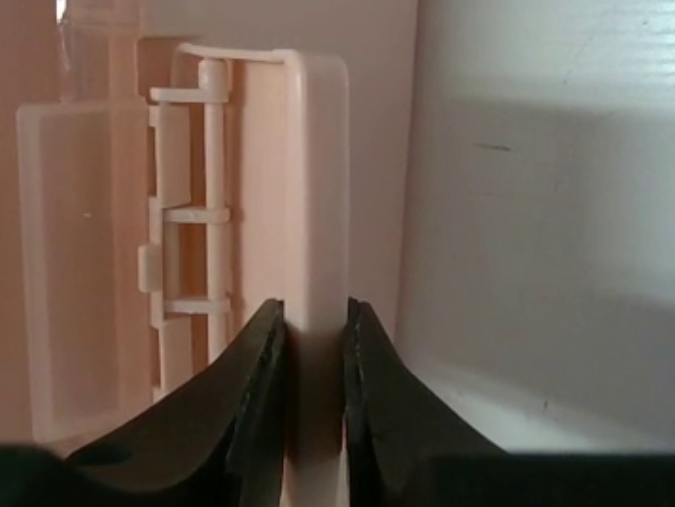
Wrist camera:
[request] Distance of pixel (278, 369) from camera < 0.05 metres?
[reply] no
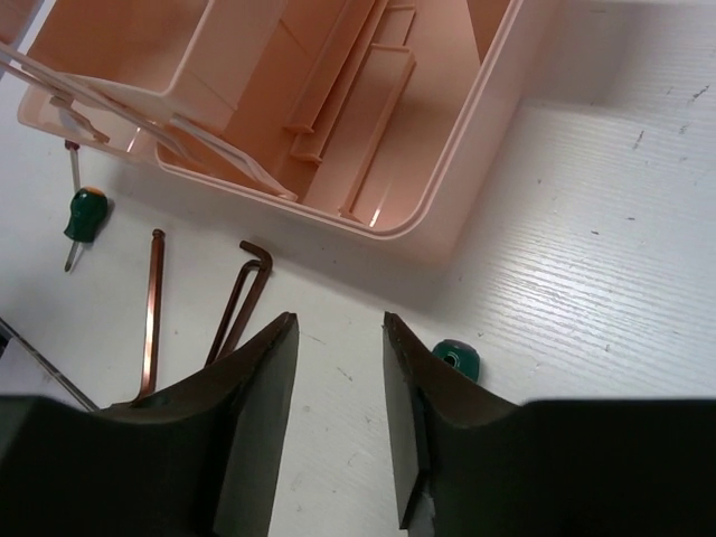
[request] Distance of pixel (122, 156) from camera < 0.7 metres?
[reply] yes
